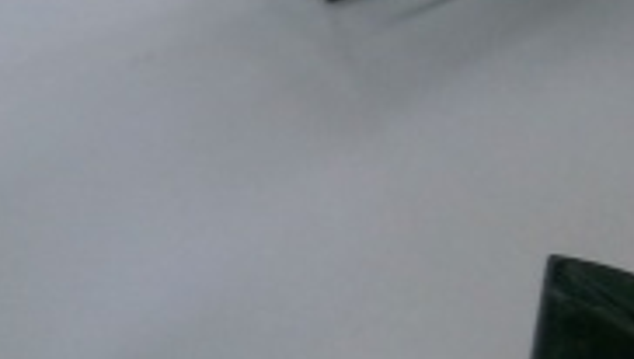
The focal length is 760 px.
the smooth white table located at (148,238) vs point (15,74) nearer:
smooth white table located at (148,238)
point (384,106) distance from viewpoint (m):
0.29
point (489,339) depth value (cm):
23
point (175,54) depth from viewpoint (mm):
283
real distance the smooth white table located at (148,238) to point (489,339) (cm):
10
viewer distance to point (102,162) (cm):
24
